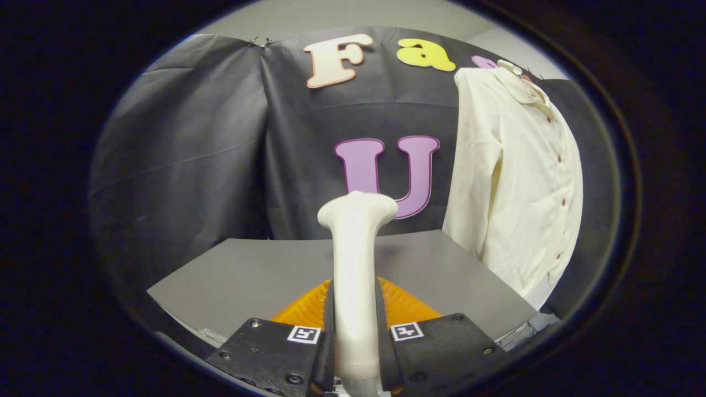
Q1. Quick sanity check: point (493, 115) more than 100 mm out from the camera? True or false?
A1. true

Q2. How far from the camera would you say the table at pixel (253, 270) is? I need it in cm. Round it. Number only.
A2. 23

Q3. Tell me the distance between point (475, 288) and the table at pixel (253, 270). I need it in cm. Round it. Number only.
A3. 31

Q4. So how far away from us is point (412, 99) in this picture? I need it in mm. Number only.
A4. 466

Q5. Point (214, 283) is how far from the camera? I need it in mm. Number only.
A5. 181

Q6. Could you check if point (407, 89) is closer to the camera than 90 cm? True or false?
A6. true

